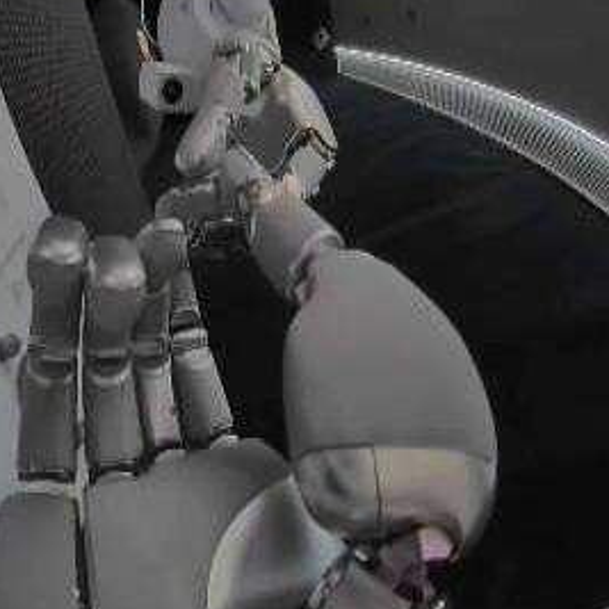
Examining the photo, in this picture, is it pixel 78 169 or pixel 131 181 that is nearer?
pixel 78 169

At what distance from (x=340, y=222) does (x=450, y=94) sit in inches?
46.88

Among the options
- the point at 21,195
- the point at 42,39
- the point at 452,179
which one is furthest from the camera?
the point at 452,179

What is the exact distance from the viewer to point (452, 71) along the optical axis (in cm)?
158.8

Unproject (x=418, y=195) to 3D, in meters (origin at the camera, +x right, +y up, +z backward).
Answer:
(0.522, 0.378, -1.313)

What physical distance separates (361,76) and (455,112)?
1.06 metres

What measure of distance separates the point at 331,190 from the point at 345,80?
1.68m

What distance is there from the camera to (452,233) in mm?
1127

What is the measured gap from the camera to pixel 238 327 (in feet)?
3.23

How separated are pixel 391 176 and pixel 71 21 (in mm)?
1377

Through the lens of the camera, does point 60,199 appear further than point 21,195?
Yes

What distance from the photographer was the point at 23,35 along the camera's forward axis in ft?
0.63

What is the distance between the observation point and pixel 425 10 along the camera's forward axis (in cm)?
152.6

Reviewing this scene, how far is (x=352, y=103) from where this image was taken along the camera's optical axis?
2.13 meters

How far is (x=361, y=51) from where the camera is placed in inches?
88.81

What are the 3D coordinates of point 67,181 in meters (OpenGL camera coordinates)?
(-0.291, 0.121, -0.290)

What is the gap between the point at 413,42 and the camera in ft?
5.71

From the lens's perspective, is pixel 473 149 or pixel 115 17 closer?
pixel 115 17

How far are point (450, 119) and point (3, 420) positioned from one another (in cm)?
223.9

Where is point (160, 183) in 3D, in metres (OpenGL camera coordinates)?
(-0.852, 0.583, -1.636)

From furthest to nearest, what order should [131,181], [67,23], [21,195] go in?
[131,181], [67,23], [21,195]

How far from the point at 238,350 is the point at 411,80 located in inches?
77.83

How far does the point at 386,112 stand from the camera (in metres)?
1.93
